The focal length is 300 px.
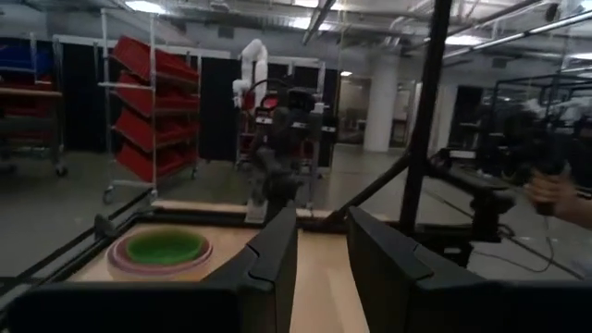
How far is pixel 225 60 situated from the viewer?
13.156ft

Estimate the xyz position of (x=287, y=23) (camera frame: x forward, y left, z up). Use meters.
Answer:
(4.551, 0.166, 2.227)

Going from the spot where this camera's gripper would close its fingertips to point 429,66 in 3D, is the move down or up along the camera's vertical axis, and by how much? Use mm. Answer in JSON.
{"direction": "up", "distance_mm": 257}

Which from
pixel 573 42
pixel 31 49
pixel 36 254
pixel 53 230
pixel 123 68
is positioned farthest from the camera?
pixel 573 42

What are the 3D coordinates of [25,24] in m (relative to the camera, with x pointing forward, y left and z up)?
(3.932, 3.605, 1.919)

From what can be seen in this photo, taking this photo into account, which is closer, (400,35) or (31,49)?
(31,49)

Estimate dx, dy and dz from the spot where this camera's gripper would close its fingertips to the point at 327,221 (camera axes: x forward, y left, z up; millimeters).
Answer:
(708, -71, -122)

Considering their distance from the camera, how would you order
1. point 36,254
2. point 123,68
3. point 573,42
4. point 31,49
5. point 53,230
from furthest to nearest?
point 573,42, point 31,49, point 123,68, point 53,230, point 36,254

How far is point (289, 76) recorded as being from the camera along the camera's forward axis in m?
4.656

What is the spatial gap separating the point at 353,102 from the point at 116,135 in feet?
11.806

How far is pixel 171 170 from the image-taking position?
315.6 centimetres

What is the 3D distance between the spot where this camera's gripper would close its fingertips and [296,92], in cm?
57.9

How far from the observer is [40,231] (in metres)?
2.157

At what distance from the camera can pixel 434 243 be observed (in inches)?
32.65

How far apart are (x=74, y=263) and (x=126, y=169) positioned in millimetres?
2800

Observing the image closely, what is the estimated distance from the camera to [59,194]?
9.416 ft

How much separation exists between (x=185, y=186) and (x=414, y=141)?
309.1 centimetres

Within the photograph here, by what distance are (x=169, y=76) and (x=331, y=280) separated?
114.07 inches

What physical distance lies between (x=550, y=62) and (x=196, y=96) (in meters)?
5.201

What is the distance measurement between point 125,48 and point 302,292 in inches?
114.74

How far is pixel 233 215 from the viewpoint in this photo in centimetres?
85.1

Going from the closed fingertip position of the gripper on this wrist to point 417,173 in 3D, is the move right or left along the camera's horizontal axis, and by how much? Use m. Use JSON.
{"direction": "right", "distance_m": 0.298}

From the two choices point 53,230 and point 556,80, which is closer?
point 53,230

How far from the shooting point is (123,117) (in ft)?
9.111

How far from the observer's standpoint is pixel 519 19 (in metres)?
4.259

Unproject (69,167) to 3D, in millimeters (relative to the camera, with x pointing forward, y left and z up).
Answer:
(3733, 2873, 22)

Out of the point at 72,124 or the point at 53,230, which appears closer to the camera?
the point at 53,230
